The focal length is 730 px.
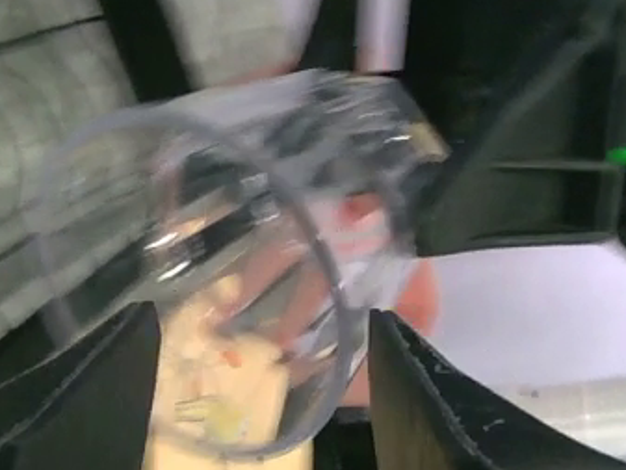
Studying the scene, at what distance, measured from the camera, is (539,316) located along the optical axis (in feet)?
2.868

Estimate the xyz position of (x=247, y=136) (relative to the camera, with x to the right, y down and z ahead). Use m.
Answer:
(-0.014, -0.022, 0.161)

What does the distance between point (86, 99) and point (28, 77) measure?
0.047 metres

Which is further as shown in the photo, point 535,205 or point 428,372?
point 535,205

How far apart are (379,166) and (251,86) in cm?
4.0

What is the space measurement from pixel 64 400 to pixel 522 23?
0.674 feet

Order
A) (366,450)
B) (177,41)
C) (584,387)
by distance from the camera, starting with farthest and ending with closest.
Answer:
(366,450) > (584,387) > (177,41)

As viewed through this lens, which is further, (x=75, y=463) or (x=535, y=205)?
(x=535, y=205)

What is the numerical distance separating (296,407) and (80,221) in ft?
0.223

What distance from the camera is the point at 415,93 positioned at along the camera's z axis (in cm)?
27.6

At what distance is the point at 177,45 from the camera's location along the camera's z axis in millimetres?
439

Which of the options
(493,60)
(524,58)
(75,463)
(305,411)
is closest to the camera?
(75,463)

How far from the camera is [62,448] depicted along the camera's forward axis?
0.087 meters

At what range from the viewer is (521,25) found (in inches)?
9.66

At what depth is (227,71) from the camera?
2.063 feet

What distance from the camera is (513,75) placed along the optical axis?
20.9cm

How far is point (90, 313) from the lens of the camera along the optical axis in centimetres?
17.1

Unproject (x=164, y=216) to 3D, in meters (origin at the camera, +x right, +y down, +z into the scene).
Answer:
(-0.036, -0.005, 0.176)

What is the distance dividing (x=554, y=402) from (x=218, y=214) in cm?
46.3

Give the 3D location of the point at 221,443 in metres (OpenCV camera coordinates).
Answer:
(-0.022, 0.051, 0.176)

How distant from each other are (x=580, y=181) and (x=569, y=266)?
645 millimetres

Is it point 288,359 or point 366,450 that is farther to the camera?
point 366,450

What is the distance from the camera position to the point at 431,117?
0.885ft
